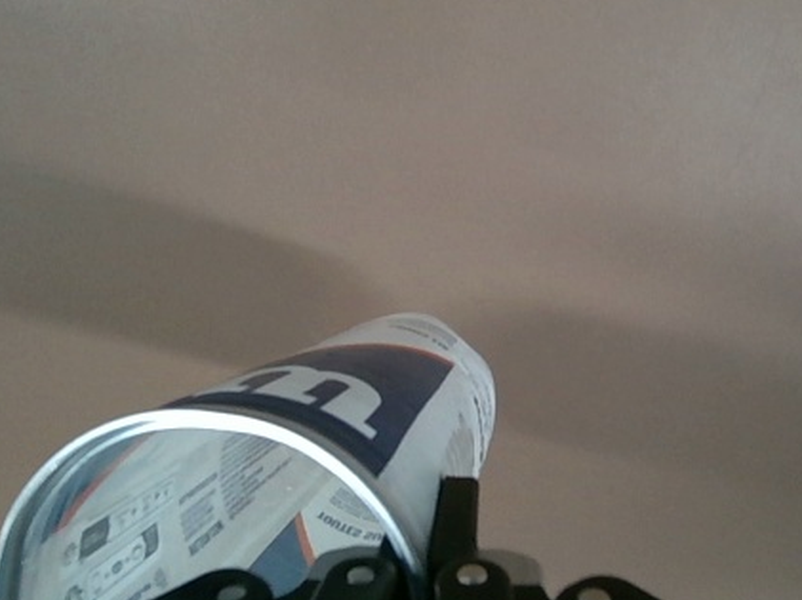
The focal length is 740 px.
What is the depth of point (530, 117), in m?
0.394
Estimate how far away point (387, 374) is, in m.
0.178
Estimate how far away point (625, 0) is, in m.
0.382
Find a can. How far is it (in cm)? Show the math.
Pixel: (319, 452)
Opposite edges: (31, 478), (433, 515)
Size in the image = √((433 − 31)² + (515 − 478)²) = 404 px
Physical size ≈ 7.5 cm
Depth = focal length × physical size ÷ size in the image = 740 × 7.5 ÷ 404 = 13.7 cm
